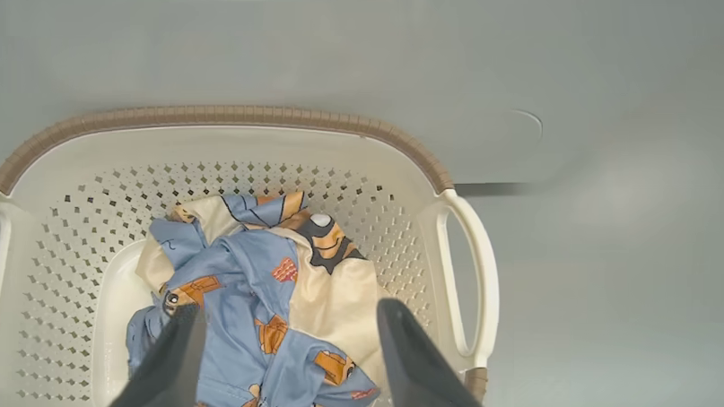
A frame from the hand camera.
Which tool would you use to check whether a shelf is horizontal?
A spirit level

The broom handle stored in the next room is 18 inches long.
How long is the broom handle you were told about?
18 inches

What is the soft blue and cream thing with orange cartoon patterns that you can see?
A piece of patterned fabric or clothing

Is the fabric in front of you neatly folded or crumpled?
The fabric is crumpled in a loose heap.

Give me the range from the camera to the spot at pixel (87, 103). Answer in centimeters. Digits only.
25.4

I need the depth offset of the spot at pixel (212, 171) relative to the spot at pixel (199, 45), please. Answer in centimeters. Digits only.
8.2

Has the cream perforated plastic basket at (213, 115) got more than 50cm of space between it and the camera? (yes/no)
No.

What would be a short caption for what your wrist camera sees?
Patterned clothing in a laundry basket

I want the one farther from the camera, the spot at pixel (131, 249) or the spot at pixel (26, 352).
spot at pixel (131, 249)

